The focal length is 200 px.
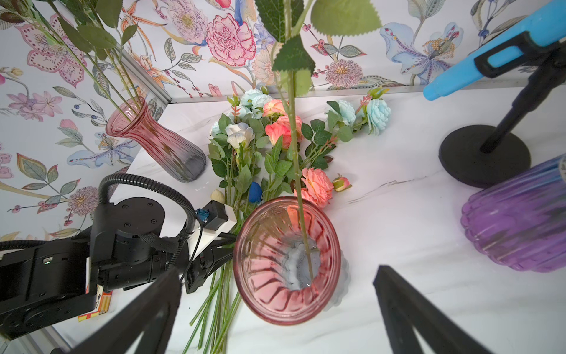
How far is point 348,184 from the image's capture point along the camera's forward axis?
1.260 feet

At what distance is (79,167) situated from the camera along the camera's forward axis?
64.9cm

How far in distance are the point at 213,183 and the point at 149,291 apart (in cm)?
47.4

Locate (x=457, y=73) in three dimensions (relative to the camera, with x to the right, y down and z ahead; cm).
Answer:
(24.3, -11.9, 26.4)

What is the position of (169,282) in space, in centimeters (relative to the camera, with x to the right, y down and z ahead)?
(-4.7, 4.6, 8.6)

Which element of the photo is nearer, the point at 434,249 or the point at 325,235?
the point at 325,235

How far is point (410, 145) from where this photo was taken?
394 mm

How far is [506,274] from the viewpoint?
27.1cm

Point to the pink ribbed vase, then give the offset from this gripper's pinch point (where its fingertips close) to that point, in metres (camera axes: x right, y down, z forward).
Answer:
[287,307], offset (0.008, 0.057, 0.071)

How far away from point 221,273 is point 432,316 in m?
0.393

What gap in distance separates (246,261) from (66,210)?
78.1 centimetres

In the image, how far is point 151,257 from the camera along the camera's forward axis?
26.6 cm

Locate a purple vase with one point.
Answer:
[514, 220]

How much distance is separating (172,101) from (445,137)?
3.028 ft

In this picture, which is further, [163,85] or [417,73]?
[163,85]

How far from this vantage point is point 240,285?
0.575 ft

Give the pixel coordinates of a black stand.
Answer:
(484, 153)

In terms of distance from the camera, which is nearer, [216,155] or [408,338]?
[408,338]

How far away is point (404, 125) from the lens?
1.371 ft

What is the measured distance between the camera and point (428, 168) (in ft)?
1.197
